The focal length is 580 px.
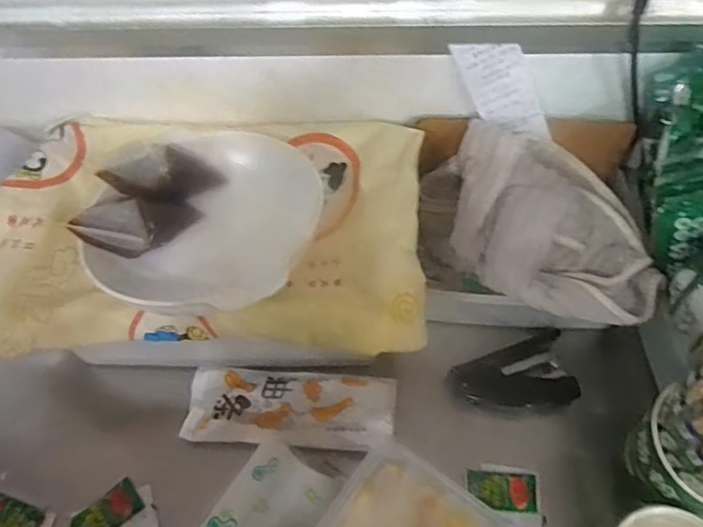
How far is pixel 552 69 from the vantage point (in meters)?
0.545

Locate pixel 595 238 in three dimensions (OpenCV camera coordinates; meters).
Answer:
(0.243, -0.024, 0.582)

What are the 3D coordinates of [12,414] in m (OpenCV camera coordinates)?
(-0.367, 0.163, 0.611)

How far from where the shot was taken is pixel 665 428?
1.569 ft

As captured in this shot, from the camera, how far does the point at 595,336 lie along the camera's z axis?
65.7 cm

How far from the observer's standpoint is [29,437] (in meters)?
0.607

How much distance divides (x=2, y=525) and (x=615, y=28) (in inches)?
28.21

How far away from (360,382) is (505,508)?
180 mm

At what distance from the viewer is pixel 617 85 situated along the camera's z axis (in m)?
0.559

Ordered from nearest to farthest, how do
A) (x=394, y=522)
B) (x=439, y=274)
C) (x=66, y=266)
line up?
(x=394, y=522)
(x=66, y=266)
(x=439, y=274)

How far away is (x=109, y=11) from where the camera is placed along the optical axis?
483mm

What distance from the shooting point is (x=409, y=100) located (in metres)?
0.584

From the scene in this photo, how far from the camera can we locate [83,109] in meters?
0.595

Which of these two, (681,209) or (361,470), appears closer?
(361,470)

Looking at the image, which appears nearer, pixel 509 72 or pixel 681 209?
pixel 681 209

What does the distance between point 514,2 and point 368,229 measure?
0.228 meters

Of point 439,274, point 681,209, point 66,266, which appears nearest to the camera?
point 681,209

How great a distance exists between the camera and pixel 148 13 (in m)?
0.492

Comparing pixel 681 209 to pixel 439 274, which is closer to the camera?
pixel 681 209

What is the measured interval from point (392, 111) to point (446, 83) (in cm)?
6.0

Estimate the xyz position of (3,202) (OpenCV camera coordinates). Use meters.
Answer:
(-0.327, -0.058, 0.531)

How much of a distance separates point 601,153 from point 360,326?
0.324m

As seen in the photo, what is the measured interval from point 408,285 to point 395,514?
7.40 inches
